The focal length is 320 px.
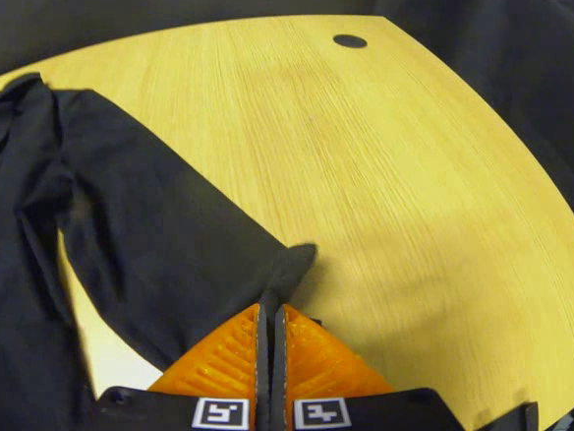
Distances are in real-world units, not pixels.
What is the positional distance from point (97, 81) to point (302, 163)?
34.5cm

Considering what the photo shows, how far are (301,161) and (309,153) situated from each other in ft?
0.045

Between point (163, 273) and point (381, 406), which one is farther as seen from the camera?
point (163, 273)

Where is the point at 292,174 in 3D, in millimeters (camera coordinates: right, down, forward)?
(5, -39, 270)

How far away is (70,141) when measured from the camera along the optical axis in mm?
277

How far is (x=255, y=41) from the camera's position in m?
0.436

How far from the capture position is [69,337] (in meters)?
0.173

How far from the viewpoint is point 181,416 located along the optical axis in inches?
2.54

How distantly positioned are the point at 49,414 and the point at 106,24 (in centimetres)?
69.8

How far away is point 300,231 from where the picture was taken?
236 millimetres

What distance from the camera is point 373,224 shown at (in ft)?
0.798

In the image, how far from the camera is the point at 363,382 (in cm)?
9.1

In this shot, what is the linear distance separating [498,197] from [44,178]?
1.439 ft

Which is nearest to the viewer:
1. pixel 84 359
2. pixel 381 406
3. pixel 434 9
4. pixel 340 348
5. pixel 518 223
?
pixel 381 406

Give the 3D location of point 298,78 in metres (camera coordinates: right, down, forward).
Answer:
(0.016, -0.191, 0.365)

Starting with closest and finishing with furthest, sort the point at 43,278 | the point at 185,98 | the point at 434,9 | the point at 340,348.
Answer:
the point at 340,348, the point at 43,278, the point at 185,98, the point at 434,9

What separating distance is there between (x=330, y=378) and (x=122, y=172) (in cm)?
25.1

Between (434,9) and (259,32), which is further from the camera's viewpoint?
(434,9)

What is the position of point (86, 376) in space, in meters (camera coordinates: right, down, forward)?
(-0.133, 0.126, 0.161)

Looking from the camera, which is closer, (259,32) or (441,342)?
(441,342)

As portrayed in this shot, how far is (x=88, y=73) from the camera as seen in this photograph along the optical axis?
0.391 meters

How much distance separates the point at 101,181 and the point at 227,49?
1.007ft

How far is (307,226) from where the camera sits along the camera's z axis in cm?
23.9
